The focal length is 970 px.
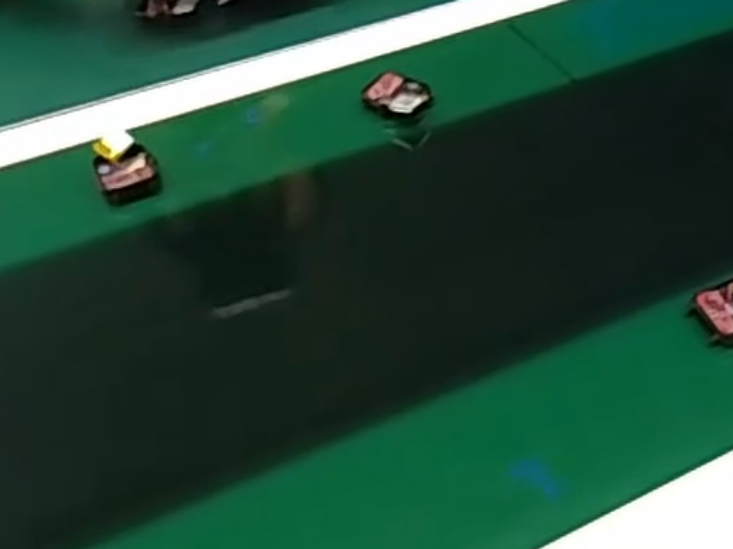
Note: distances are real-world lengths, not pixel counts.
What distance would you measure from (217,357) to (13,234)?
639 millimetres

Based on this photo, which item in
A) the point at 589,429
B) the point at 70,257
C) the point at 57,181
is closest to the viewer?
the point at 589,429

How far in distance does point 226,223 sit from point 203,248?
0.041 metres

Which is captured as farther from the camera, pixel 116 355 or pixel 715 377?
pixel 116 355

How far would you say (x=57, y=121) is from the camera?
665mm

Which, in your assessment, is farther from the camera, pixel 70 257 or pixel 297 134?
pixel 70 257

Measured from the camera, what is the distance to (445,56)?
70.9cm

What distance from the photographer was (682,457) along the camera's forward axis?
1.517 feet

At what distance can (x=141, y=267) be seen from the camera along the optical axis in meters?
1.177

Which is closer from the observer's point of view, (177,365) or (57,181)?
(57,181)

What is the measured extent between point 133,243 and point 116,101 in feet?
1.688

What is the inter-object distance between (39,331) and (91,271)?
0.278 feet

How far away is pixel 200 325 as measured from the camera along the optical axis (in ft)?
4.037

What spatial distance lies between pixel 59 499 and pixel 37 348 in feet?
0.562

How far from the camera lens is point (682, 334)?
1.644 ft

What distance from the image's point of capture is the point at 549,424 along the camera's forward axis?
477mm

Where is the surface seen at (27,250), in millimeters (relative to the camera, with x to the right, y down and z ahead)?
(-205, -17, 616)

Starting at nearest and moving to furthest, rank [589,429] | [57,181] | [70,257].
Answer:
[589,429]
[57,181]
[70,257]

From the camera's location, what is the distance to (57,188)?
2.097 feet

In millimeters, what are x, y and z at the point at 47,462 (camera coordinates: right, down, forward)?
(-346, 202, 1133)

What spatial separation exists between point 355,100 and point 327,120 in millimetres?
25

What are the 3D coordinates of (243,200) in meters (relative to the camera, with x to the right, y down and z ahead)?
(-0.151, -0.095, 1.219)

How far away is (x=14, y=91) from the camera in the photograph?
0.860m
